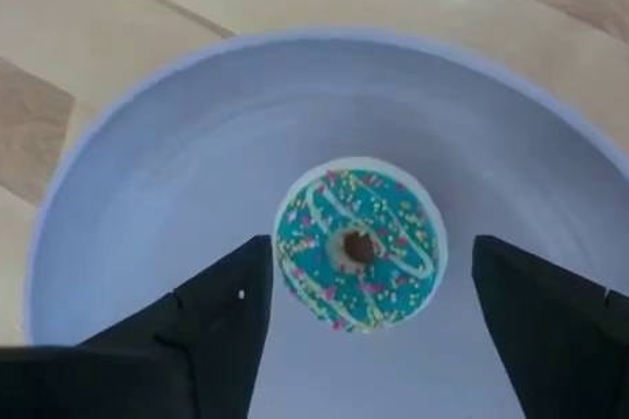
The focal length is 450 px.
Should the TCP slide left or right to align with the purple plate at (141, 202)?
left

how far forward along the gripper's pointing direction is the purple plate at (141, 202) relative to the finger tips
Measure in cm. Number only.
3.0

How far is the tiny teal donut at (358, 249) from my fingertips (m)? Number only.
0.005

